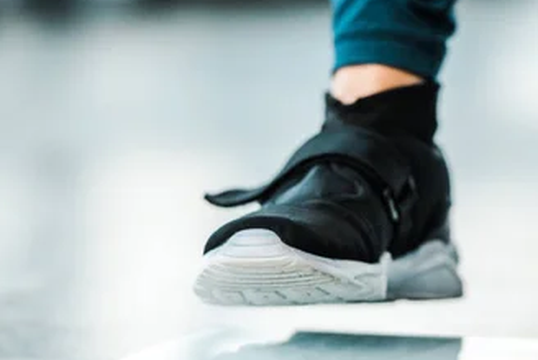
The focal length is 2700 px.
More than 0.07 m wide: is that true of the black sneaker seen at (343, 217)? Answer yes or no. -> Yes
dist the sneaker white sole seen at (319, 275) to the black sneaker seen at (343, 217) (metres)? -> 0.05
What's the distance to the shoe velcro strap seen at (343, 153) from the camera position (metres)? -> 1.75
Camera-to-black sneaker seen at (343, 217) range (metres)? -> 1.71
